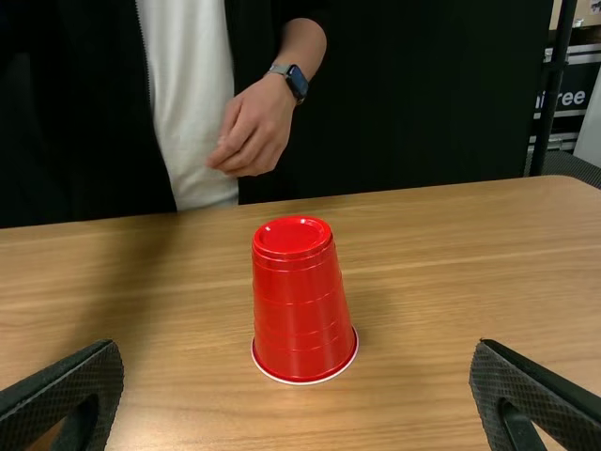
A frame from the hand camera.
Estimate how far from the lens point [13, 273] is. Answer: From the viewpoint of this photo, point [13, 273] is 0.504 meters away.
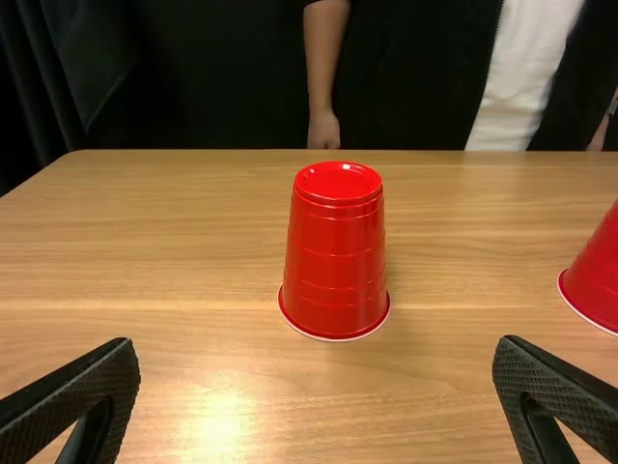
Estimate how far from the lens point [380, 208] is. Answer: From the viewpoint of this photo, point [380, 208] is 0.248 meters away.
